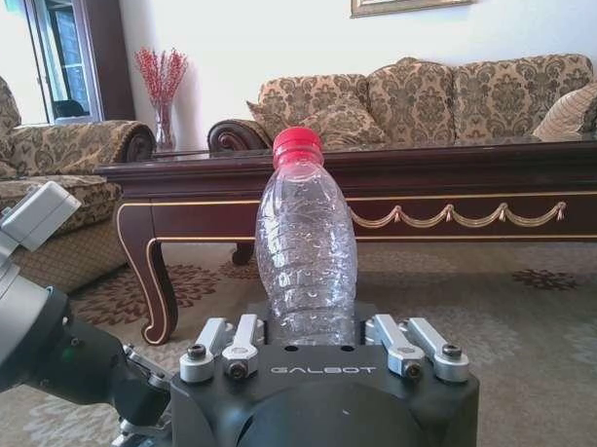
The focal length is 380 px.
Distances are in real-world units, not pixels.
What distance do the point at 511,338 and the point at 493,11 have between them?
2.383 m

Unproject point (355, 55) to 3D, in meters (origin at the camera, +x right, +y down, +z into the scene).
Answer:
(0.411, -1.208, 2.734)

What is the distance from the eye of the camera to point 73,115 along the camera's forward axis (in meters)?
2.904

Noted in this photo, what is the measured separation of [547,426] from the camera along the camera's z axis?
0.709 meters

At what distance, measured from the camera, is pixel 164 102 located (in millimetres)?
2895

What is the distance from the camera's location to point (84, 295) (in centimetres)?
145.4

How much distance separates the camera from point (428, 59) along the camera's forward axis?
2.653m

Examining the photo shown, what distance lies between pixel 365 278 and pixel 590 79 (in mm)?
1904

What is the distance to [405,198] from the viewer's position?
33.36 inches

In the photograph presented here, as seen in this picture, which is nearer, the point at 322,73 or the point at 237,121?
the point at 237,121

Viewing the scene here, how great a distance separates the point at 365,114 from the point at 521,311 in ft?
5.184

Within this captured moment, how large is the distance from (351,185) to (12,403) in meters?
0.911

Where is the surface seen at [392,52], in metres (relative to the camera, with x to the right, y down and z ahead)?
(0.663, -1.206, 2.685)

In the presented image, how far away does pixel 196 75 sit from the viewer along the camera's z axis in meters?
2.981

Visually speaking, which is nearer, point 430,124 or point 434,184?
point 434,184

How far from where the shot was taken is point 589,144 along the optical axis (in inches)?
28.55

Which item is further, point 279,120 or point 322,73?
point 322,73

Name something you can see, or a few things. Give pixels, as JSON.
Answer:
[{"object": "clear plastic bottle", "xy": [305, 250]}]
